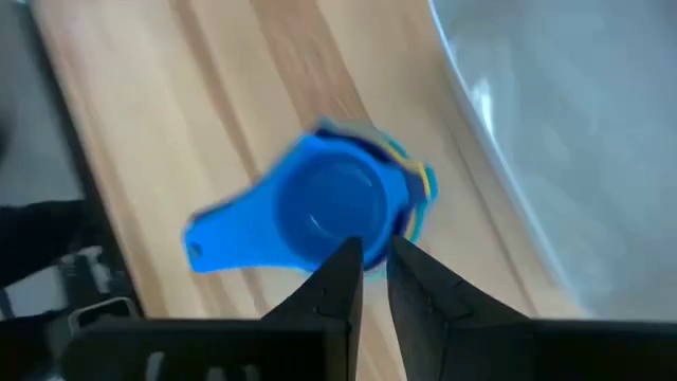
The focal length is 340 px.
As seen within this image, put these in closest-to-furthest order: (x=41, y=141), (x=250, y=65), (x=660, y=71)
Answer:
(x=660, y=71) → (x=250, y=65) → (x=41, y=141)

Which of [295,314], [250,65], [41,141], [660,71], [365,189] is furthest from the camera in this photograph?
[41,141]

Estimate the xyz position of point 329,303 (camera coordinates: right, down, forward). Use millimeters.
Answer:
(-2, 21, 65)

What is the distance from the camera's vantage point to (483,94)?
0.211 metres

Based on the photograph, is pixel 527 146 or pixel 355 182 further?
pixel 527 146

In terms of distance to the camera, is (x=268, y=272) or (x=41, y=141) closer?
(x=268, y=272)

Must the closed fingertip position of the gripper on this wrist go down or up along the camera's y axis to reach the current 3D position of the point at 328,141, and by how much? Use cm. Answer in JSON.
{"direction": "up", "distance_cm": 3.9}

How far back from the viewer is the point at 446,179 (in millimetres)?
218

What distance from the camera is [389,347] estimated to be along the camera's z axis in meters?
0.226

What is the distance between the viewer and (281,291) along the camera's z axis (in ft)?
0.806

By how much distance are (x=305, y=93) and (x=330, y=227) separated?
135 mm

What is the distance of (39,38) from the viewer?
0.309 meters

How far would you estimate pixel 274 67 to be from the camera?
0.250 metres

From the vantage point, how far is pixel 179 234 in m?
0.268

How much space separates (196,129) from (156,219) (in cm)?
7.9

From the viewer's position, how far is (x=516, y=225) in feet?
0.679

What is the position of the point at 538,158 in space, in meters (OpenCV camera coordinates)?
(0.116, -0.020, 0.203)

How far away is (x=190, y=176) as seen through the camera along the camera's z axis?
0.876ft

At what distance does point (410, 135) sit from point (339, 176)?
10.2 cm

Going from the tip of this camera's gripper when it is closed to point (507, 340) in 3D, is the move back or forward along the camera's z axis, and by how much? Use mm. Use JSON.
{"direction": "back", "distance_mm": 66}

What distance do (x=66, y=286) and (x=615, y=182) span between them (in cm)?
36.3

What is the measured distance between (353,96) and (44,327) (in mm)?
265

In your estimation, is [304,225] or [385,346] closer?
[304,225]

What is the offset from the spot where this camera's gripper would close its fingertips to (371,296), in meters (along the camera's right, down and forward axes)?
(0.009, 0.051, 0.120)

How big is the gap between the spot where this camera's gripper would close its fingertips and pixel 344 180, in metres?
0.038

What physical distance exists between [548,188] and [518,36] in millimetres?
93

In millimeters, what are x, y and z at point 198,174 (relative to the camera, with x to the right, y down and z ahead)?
(-111, -14, 265)
